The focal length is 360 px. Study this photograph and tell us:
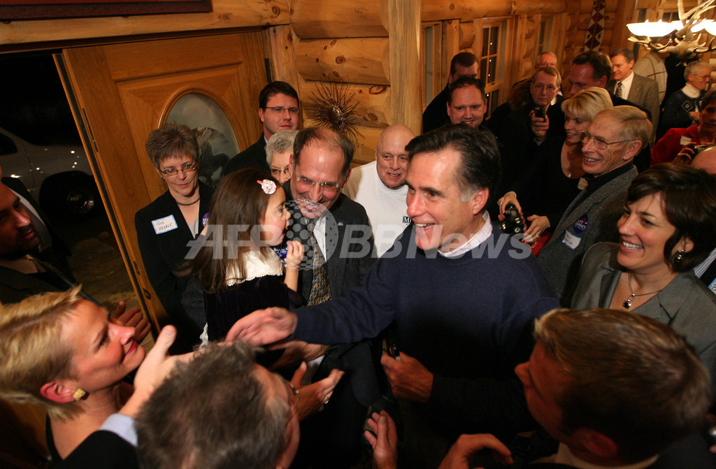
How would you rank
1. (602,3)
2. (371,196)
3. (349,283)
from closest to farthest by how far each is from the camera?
(349,283) < (371,196) < (602,3)

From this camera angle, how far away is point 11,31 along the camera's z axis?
2.02 metres

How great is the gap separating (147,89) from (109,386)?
2.33 meters

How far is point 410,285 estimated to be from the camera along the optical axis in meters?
1.64

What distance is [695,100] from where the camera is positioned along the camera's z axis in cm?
481

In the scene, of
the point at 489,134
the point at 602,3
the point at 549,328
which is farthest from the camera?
the point at 602,3

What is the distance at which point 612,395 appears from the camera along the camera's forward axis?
2.69 feet

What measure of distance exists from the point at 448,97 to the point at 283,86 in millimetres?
1562

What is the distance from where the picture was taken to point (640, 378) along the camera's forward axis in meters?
0.81

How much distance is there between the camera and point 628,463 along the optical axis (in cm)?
90

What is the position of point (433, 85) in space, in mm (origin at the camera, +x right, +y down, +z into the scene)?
(1118, -2216, 5406)

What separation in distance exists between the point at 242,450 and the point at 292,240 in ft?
4.54

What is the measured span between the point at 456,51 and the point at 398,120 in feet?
9.69

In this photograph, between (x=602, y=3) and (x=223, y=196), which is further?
(x=602, y=3)

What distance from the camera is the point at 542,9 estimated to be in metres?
7.50

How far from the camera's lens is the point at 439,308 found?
1523 millimetres

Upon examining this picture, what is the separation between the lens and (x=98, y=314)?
124 cm

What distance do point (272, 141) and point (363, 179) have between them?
29.2 inches

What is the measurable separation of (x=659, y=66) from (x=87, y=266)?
9595mm

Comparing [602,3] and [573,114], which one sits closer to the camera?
[573,114]

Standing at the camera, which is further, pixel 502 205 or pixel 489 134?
pixel 502 205

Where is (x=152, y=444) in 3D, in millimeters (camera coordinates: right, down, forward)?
(-456, 466, 805)

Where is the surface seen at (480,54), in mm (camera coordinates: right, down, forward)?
(2041, -3017, 6078)
